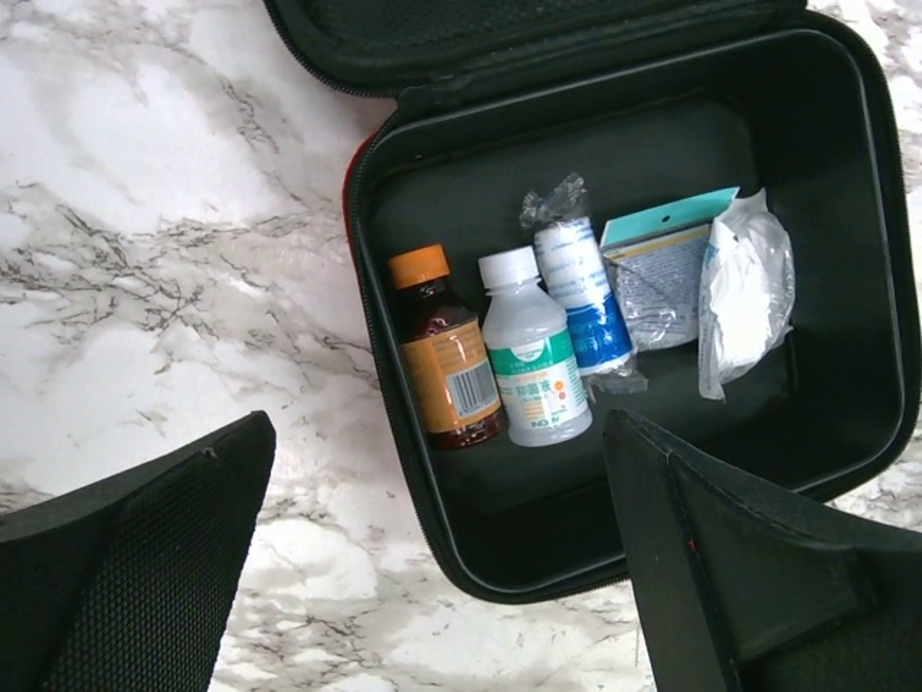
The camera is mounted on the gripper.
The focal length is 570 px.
Are the gripper fingertips closer than 20 centimetres to the white bottle at 533,358?
yes
Tell me how much farther the gripper must advance to line up with the flat packet at 656,281. Report lengths in cm. Number only.
14.4
Figure out the distance from the fingertips to the kit at 807,130. Report lengths in cm. Number only.
27.2
how far forward must the claw go to be level with the wrapped blue roll at 579,289
Report lengths in cm. Number only.
13.3
In this picture, how far from the camera is the orange-capped brown bottle at 444,361 (cm)? Number only.
27.5
